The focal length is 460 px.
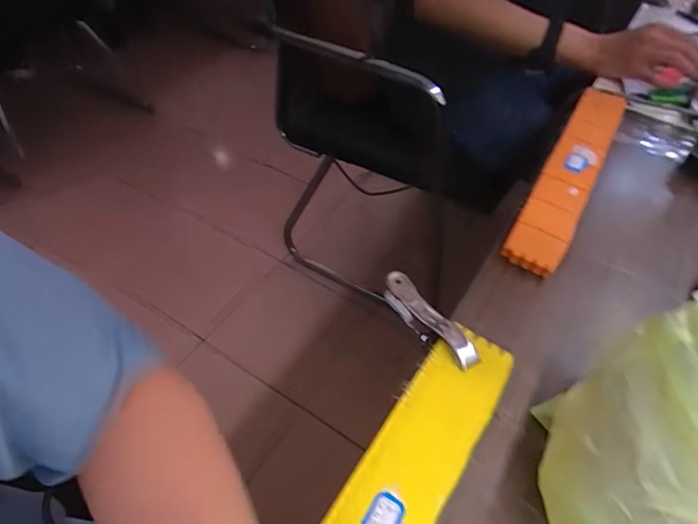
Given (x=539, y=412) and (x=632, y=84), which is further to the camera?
(x=632, y=84)

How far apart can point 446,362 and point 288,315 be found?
0.977 m

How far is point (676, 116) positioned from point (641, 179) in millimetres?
93

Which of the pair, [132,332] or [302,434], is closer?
[132,332]

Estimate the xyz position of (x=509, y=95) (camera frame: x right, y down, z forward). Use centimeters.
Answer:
(26.5, -27.4, 75.5)

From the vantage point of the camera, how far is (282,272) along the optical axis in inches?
52.55

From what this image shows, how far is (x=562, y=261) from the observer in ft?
1.444

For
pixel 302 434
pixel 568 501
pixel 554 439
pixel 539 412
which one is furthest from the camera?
pixel 302 434

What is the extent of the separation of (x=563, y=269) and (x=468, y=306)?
0.345 ft

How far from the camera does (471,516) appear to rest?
30.3 cm

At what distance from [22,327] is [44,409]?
4.5cm

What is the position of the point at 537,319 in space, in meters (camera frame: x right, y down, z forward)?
(0.164, 0.050, 0.398)

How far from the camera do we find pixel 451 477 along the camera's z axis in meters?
0.304

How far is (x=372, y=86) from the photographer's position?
82.1cm

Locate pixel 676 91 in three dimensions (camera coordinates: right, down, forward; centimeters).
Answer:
(43.7, -22.8, 61.4)

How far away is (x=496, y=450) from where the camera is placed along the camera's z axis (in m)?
0.329

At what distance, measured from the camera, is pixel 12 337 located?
213mm

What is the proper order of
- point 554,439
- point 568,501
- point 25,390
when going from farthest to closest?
point 554,439
point 568,501
point 25,390

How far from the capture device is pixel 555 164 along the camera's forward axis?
0.509 m

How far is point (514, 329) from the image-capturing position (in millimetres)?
393

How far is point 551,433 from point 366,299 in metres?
0.940

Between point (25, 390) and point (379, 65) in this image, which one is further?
point (379, 65)

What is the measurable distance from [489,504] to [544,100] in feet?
2.281
